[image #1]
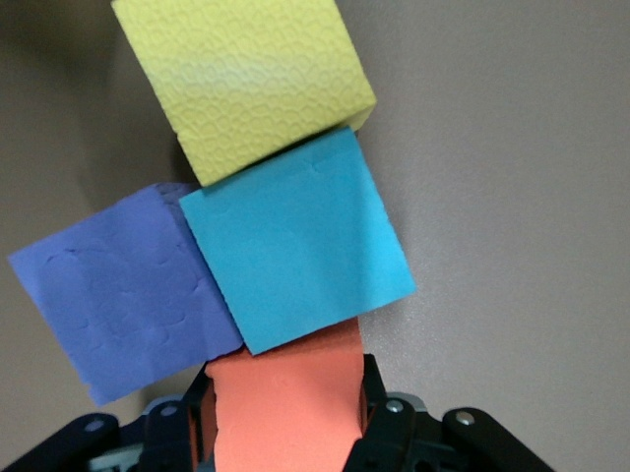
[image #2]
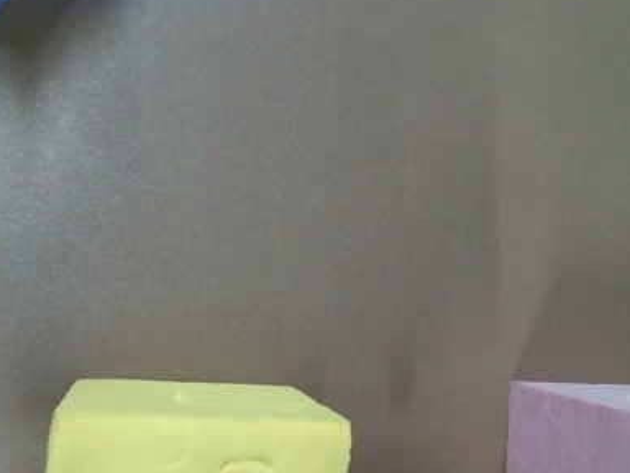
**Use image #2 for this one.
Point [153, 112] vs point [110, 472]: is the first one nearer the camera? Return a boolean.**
false

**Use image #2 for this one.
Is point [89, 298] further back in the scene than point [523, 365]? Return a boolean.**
false

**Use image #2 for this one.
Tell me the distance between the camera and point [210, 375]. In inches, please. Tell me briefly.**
Close to 7.2in.

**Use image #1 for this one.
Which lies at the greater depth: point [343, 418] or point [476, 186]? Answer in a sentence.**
That's point [476, 186].

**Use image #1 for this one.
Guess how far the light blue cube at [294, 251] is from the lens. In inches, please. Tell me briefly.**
4.9in, roughly.

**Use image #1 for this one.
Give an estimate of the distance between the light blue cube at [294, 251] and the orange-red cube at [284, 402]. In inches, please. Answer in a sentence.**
I'd say 2.2in.

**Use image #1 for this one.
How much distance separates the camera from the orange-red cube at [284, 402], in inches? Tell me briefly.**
5.3in or so.

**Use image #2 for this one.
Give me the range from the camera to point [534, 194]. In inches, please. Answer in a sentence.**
I'd say 8.6in.

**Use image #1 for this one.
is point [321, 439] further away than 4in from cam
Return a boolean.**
true

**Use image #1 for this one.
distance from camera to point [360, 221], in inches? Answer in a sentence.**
It's about 4.8in away.

